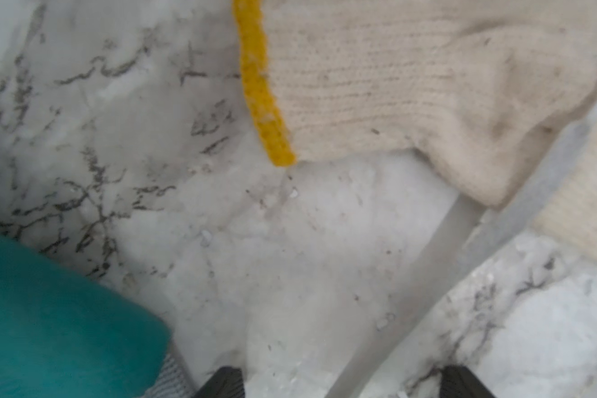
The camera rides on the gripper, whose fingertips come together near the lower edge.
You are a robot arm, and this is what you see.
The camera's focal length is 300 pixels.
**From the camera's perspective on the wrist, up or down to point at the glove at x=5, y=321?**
up

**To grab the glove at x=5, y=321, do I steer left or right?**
left

